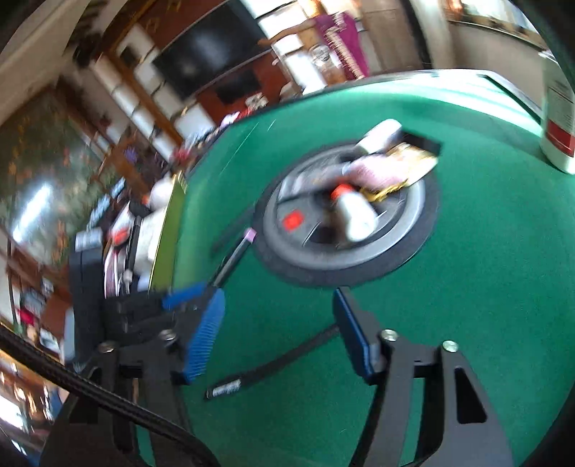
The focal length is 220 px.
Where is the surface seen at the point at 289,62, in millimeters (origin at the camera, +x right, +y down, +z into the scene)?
(125, -1619, 1602)

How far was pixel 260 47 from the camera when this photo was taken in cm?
142.2

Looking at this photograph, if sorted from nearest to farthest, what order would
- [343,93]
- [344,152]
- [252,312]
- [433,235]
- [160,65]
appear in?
[433,235], [252,312], [344,152], [343,93], [160,65]

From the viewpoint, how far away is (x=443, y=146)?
20.3 cm

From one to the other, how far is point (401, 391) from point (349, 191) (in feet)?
0.633

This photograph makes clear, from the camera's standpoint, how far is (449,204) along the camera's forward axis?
6.41 inches

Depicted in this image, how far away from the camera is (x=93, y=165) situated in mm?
2186

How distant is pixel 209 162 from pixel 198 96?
2149mm

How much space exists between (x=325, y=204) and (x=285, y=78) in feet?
6.874

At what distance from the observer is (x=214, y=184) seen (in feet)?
1.399

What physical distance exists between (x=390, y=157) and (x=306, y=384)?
22.7cm

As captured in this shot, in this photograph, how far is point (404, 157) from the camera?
0.193 meters

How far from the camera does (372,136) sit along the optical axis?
0.723 feet

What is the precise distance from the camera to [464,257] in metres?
0.131

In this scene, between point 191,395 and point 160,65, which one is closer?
point 191,395

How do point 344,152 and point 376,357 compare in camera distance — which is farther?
point 344,152

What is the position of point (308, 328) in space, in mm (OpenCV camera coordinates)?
(27, 75, 169)

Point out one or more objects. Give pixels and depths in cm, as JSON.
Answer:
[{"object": "thin dark pen", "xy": [230, 261], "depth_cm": 26.3}]
